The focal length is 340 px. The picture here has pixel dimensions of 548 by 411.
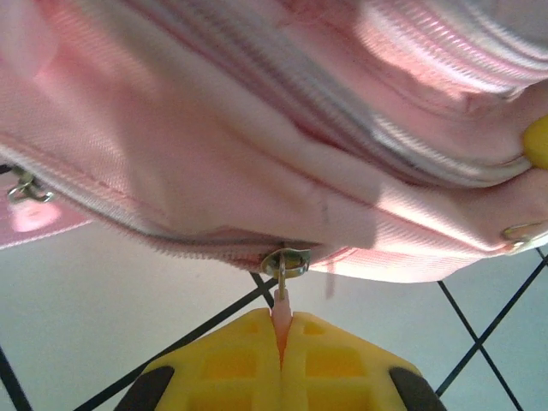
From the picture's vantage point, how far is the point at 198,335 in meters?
0.147

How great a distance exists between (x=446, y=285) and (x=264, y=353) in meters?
0.176

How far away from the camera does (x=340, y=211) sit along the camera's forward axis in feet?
0.331

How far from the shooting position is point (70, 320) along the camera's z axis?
0.131 meters

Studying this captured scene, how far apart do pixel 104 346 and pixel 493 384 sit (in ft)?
0.700

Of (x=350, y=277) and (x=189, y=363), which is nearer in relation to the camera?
(x=189, y=363)

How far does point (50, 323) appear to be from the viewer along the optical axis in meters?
0.129

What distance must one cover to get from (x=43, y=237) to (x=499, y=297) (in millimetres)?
261

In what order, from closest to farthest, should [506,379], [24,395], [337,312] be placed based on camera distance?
[24,395] < [337,312] < [506,379]

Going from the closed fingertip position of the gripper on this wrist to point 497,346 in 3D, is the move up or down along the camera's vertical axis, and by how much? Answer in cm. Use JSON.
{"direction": "down", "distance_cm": 5.2}

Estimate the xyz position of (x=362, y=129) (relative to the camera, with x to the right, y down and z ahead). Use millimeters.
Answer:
(26, -22, 96)

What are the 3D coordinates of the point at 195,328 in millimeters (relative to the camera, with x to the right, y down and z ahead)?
(-33, 53, 147)

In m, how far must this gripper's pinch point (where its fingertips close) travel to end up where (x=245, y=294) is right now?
0.068

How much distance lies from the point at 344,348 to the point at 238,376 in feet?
0.076

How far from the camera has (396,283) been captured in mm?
193

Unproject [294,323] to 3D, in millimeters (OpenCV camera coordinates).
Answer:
(5, 28, 82)

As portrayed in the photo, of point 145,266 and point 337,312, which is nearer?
point 145,266

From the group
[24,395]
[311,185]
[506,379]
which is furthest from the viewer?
[506,379]

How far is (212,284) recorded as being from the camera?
0.156m

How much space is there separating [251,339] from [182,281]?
0.084 m

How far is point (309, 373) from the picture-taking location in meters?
0.067

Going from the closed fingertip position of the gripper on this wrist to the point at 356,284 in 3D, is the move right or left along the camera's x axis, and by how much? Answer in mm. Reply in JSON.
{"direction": "right", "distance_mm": 44}

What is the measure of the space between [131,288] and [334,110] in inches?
4.32

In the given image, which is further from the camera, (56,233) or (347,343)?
(56,233)

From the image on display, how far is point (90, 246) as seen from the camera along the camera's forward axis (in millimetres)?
141

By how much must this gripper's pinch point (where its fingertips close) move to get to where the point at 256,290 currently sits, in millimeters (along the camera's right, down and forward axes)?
(-9, 6, 69)

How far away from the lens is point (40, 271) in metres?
0.133
